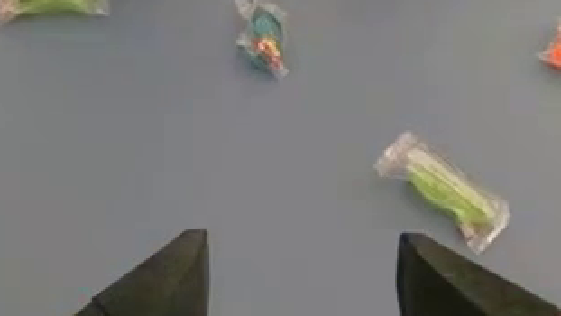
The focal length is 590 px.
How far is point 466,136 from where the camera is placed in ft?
1.15

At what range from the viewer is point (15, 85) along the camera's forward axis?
30.4 centimetres

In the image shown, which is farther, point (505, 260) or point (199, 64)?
point (199, 64)

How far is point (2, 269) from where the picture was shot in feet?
0.78

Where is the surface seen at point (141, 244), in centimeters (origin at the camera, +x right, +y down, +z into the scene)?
(-6.3, 3.9, 26.0)

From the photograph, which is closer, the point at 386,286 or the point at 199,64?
the point at 386,286

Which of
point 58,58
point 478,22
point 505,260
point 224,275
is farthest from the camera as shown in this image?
point 478,22

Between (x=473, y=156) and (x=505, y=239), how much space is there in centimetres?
5.5

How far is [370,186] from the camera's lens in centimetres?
31.0

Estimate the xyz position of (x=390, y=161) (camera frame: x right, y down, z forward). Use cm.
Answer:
(5.9, 0.2, 31.7)

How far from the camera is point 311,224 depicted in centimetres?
28.7

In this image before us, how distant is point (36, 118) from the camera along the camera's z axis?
29.3 cm

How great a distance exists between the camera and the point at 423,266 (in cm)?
9.3

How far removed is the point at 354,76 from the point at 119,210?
17.0 centimetres

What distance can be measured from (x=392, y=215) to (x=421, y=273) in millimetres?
209

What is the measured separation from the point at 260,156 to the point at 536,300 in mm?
234

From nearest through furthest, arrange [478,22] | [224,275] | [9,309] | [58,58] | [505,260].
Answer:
[9,309] → [224,275] → [505,260] → [58,58] → [478,22]

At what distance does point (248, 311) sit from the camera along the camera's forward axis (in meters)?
0.25

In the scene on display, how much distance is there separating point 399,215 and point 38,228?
0.17 meters

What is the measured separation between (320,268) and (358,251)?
2.2 centimetres

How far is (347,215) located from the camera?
0.29 meters

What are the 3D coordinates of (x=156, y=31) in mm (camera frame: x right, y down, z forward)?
(-77, -77, 354)
